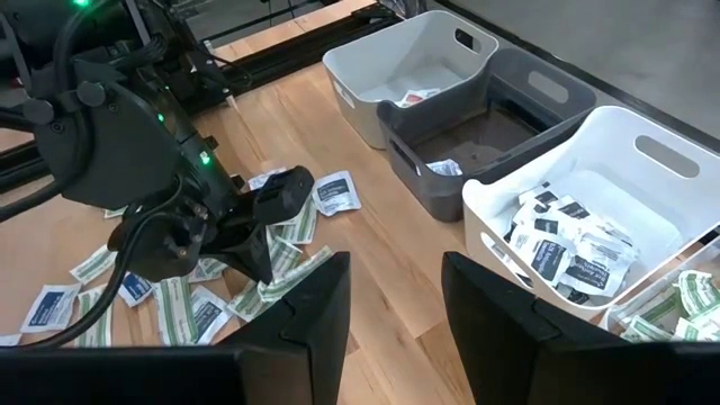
<question>What is the depth value of point (x=348, y=187)? No need to be exact.</question>
<answer>0.43 meters</answer>
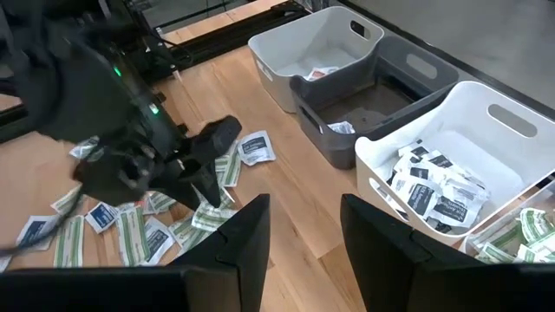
<question>What is the depth value of point (x=486, y=69)? No need to be exact.</question>
<answer>1.73 meters</answer>
